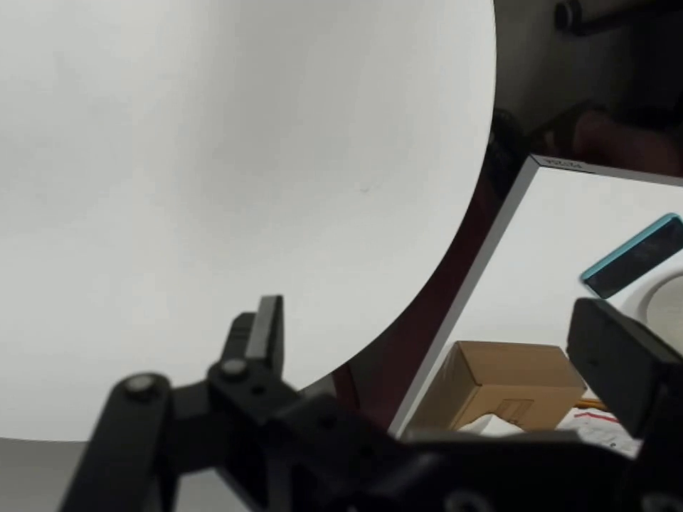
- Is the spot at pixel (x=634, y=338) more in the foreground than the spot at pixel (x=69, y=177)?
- yes
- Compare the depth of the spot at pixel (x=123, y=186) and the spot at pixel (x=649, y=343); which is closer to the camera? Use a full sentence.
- For the spot at pixel (x=123, y=186) versus the spot at pixel (x=649, y=343), closer to the camera is the spot at pixel (x=649, y=343).
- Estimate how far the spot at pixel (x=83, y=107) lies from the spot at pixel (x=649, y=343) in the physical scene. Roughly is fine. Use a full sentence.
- The estimated distance from the spot at pixel (x=83, y=107) to the spot at pixel (x=649, y=343) is 50cm.
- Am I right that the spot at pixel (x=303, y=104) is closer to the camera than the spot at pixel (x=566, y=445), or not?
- no
